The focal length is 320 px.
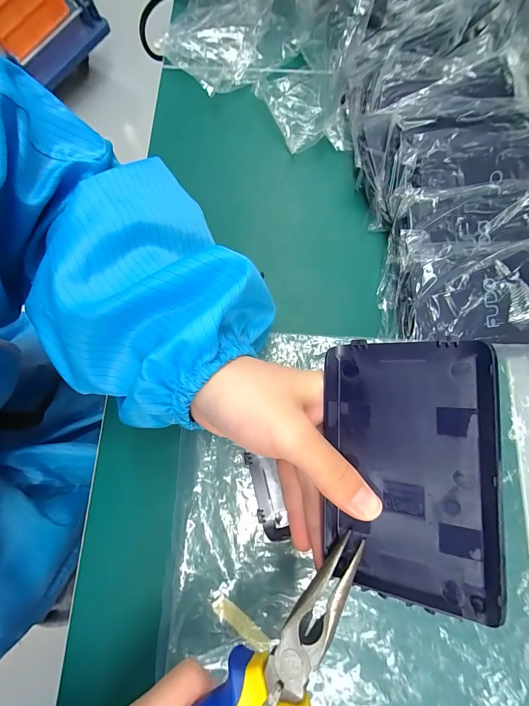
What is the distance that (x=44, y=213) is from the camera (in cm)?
19.7

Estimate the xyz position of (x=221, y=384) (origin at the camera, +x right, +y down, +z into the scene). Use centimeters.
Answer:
(-2.1, 1.5, 15.3)

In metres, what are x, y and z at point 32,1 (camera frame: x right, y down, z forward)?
(-0.802, -1.210, 1.097)

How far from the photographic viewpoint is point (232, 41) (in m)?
0.294

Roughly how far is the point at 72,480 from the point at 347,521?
297mm

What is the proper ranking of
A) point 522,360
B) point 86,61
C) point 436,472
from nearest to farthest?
point 436,472 < point 522,360 < point 86,61

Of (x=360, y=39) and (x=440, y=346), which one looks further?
(x=360, y=39)

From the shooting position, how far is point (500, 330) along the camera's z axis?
23.1 cm

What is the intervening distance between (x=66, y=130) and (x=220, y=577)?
0.310 m

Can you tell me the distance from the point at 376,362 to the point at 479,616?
0.108 metres

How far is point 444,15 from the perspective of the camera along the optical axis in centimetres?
22.8

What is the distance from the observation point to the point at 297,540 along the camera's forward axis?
0.172m

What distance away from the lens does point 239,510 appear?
8.63 inches

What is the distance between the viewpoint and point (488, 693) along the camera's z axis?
0.630ft

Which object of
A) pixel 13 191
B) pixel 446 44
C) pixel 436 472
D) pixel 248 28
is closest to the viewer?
pixel 436 472

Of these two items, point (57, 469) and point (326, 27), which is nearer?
point (326, 27)

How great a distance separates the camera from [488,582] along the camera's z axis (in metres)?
0.125

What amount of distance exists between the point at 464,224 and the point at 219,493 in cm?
26.1

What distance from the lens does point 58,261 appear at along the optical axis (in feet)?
0.560

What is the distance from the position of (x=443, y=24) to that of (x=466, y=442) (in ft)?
0.994

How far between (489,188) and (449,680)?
32.6cm

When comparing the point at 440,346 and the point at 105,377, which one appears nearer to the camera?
the point at 440,346

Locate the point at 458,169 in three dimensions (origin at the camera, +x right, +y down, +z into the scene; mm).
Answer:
(140, -132, 229)
